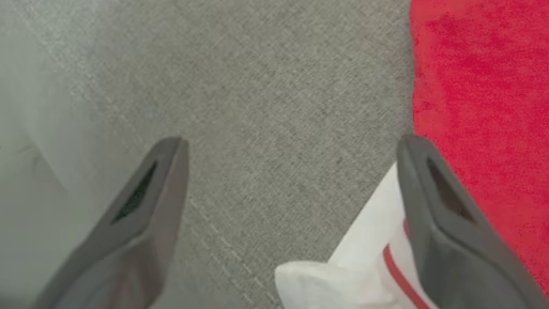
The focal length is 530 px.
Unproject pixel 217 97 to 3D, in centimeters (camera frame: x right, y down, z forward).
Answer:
(-2.2, -2.3, 20.8)

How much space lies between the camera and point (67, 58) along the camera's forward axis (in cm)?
25.0

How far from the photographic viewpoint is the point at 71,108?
0.825 ft

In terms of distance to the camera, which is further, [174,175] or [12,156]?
[12,156]

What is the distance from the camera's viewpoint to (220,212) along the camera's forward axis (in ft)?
0.651

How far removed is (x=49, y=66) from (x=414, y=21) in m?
0.176

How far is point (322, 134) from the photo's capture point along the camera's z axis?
0.188 metres

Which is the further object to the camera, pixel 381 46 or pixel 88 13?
pixel 88 13

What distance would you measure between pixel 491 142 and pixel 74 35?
193 mm

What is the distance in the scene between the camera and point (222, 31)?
0.218 m

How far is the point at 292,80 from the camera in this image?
0.201 m

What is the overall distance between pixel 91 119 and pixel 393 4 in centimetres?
14.3

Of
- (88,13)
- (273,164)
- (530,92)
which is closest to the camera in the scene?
(530,92)

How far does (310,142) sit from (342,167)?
0.051 feet

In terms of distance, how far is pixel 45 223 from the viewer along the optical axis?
0.543 m

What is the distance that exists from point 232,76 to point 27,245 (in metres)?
0.414

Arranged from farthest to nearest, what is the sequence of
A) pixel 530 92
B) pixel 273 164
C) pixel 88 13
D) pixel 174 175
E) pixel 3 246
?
pixel 3 246 > pixel 88 13 > pixel 273 164 > pixel 530 92 > pixel 174 175

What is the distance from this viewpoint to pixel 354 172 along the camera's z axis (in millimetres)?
180

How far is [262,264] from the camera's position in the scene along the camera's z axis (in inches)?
7.36

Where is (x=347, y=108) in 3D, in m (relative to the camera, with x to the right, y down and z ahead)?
(0.027, -0.017, 0.190)

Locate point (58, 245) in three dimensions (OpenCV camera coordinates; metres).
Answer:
(-0.211, 0.089, 0.528)

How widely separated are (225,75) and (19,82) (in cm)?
13.5
